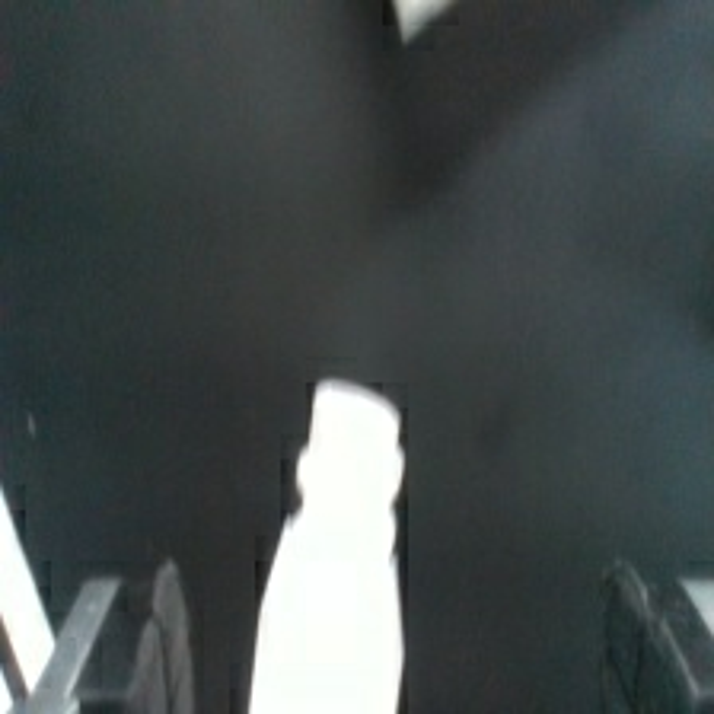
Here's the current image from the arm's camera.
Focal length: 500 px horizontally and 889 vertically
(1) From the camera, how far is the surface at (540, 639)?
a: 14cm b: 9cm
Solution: a: 14cm
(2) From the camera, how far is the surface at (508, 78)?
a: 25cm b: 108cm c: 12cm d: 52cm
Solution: c: 12cm
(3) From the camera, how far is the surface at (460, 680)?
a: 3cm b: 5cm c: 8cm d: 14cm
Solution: d: 14cm
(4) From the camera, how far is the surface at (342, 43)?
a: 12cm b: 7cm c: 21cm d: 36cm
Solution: a: 12cm
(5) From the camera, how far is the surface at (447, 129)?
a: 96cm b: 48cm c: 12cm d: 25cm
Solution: c: 12cm
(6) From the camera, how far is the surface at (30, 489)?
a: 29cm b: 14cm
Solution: b: 14cm
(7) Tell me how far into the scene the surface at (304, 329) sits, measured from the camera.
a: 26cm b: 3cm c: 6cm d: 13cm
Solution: d: 13cm
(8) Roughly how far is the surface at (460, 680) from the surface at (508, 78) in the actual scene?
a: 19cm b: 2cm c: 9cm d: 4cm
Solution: c: 9cm
